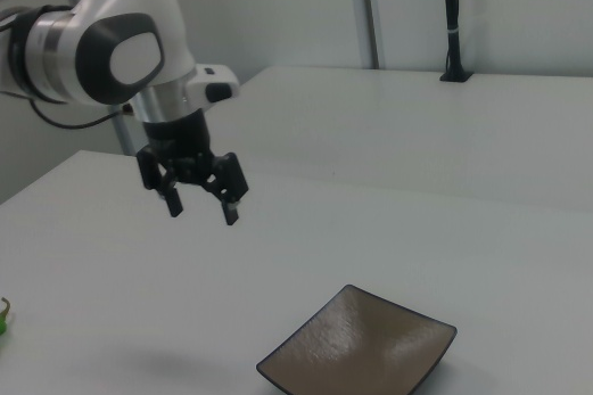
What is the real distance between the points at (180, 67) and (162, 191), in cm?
20.3
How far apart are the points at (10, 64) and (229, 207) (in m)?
0.309
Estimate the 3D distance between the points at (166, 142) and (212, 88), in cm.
8.8
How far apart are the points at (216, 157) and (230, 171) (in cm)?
2.6
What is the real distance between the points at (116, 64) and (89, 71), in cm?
2.8
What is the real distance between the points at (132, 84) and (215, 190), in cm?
20.8
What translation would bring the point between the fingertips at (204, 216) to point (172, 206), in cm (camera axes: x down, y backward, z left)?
-1.4, -0.1, 4.5
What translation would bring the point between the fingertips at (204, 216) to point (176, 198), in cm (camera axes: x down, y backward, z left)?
-2.6, -0.8, 4.0
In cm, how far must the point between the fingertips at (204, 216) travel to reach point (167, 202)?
5.3
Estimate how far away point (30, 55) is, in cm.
71.4
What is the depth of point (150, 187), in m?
0.947
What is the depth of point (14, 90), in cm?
75.0
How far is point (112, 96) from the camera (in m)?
0.723
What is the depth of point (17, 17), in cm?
74.1
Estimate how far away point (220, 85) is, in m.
0.841
